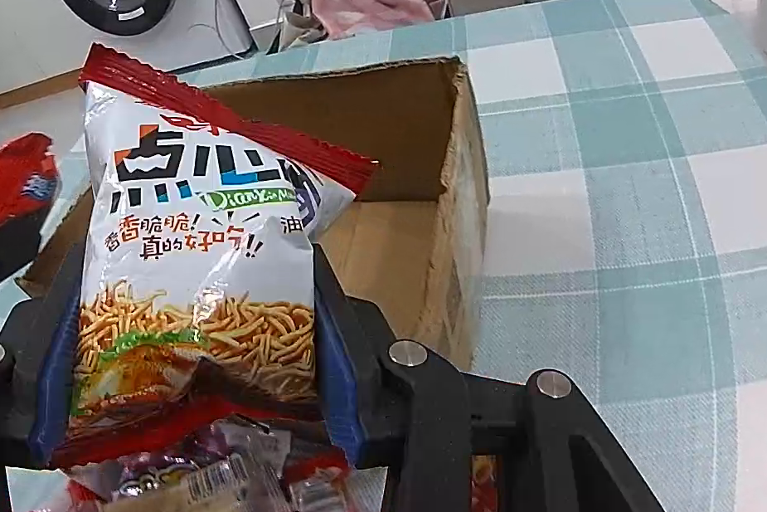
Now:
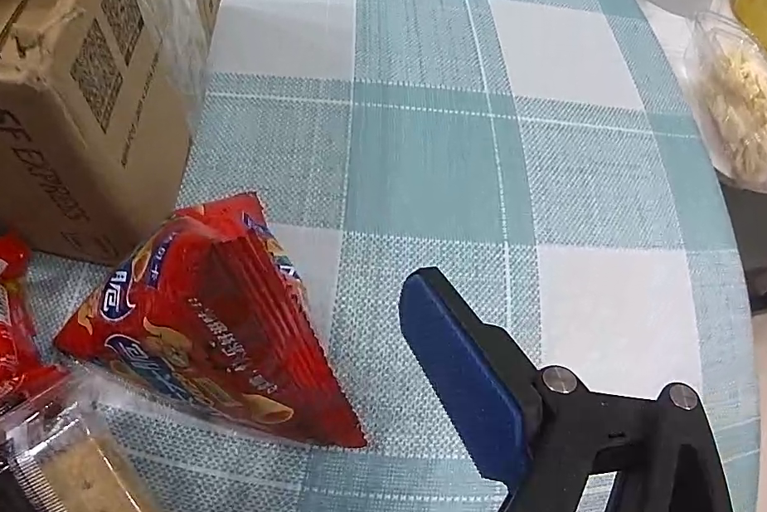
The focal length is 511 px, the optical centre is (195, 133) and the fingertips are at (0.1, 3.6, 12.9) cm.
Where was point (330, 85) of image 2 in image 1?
[578, 276]
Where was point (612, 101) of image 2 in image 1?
out of view
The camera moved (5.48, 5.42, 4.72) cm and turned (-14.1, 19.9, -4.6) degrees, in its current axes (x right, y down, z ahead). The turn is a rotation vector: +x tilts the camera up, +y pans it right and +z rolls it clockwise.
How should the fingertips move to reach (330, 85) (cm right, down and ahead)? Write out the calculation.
In image 1: (578, 276)
Lens distortion: too large to triangulate
Depth by eye: about 24.5 cm
Right of the camera: about 6.7 cm
Down from the camera: about -2.4 cm
Offset = (right, down, depth) - fingertips = (6.7, -2.4, 24.5) - (0.1, 3.6, 12.9) = (6.6, -6.0, 11.6) cm
Between the fingers? no
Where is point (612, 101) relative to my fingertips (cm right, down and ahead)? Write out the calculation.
In image 1: out of view, so can't triangulate
Depth by eye: about 20.5 cm
Right of the camera: about 22.4 cm
Down from the camera: about -1.7 cm
Offset = (right, down, depth) - fingertips = (22.4, -1.7, 20.5) - (0.1, 3.6, 12.9) = (22.3, -5.3, 7.6) cm
Between the fingers? no
